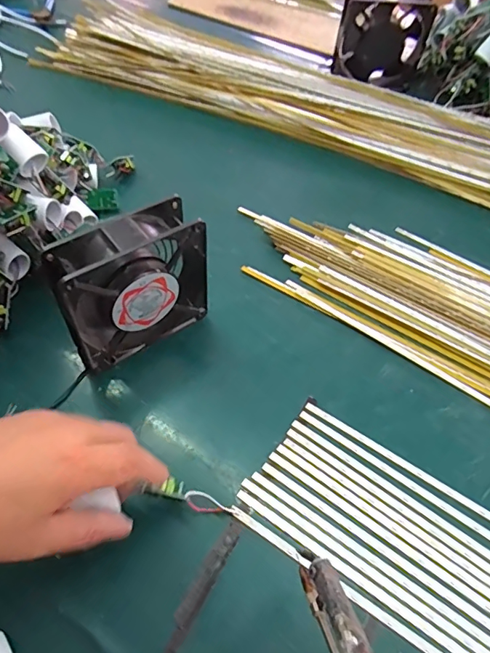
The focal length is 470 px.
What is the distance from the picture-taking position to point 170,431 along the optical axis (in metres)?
0.378

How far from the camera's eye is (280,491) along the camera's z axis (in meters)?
0.352

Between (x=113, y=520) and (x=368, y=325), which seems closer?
(x=113, y=520)

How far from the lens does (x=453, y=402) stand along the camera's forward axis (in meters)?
0.412

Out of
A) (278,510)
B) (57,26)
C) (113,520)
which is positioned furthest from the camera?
(57,26)

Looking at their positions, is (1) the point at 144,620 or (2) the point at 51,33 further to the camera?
(2) the point at 51,33

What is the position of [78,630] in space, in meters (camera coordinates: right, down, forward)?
(-0.108, 0.197, 0.293)

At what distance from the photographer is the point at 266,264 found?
19.49 inches

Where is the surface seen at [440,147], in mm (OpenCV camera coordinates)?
(246, -225, 606)

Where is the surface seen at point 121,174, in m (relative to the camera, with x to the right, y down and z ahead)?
(-0.151, -0.184, 0.572)

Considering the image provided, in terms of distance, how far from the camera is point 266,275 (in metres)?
0.485

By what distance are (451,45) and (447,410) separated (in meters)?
0.580

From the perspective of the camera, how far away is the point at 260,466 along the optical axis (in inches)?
14.25

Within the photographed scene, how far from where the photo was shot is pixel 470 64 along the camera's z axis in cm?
69.8

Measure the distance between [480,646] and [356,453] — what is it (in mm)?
145

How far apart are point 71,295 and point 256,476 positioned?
0.192 meters

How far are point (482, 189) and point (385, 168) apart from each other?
0.384 ft

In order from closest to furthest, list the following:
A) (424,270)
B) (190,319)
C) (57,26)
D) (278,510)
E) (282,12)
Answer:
(278,510)
(190,319)
(424,270)
(57,26)
(282,12)

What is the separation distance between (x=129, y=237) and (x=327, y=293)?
0.721 ft

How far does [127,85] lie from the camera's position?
70.0 centimetres

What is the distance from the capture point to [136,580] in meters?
0.318

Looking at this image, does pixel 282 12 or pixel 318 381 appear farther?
pixel 282 12

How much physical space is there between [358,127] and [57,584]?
60.8 cm
